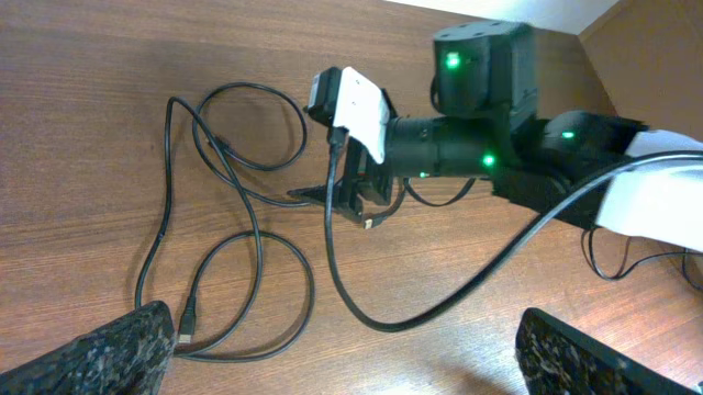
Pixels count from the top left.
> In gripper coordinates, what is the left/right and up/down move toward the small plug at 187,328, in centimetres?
Shift 16.9 centimetres to the left and 20.9 centimetres down.
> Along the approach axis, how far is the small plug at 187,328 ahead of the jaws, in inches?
Roughly 7.8 inches.
